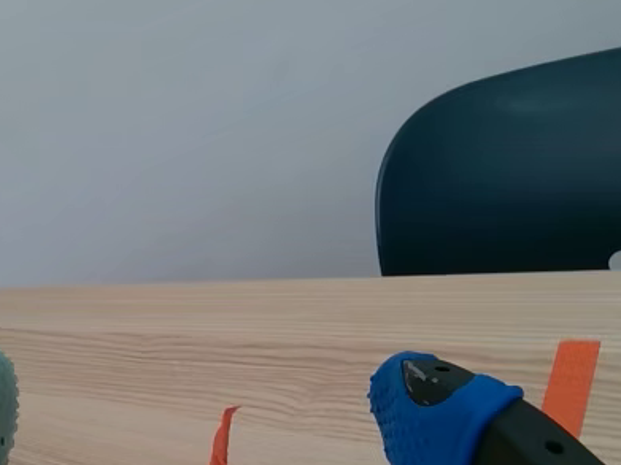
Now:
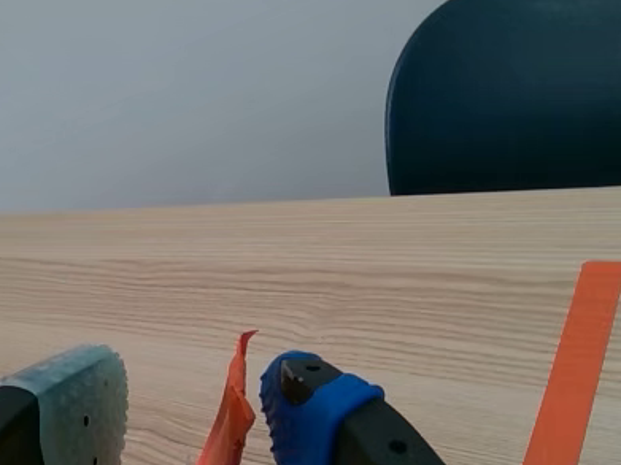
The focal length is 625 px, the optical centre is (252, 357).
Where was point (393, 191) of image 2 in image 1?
[383, 272]
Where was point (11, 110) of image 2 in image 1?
[24, 189]
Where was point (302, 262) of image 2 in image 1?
[296, 338]
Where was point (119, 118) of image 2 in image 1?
[126, 198]
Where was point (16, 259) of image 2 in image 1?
[22, 330]
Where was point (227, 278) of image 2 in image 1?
[224, 352]
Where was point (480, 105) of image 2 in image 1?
[463, 194]
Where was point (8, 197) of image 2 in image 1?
[16, 270]
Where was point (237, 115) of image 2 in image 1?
[238, 196]
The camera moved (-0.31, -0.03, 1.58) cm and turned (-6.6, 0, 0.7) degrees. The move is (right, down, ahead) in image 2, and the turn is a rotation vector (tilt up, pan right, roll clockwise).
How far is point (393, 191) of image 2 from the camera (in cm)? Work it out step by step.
Match in image 1: (383, 272)
Lens distortion: small
Without the rotation = (383, 272) rotated by (6.6, 0, -0.7) degrees = (384, 196)
Parallax in x = 384 - 393 = -9 px, too small to triangulate
Estimated depth ≈ 51.3 cm
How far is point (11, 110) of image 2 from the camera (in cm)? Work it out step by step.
Match in image 1: (24, 189)
Lens distortion: small
Without the rotation = (24, 189) rotated by (6.6, 0, -0.7) degrees = (13, 112)
Parallax in x = 13 - 11 = 2 px, too small to triangulate
Estimated depth ≈ 85.6 cm
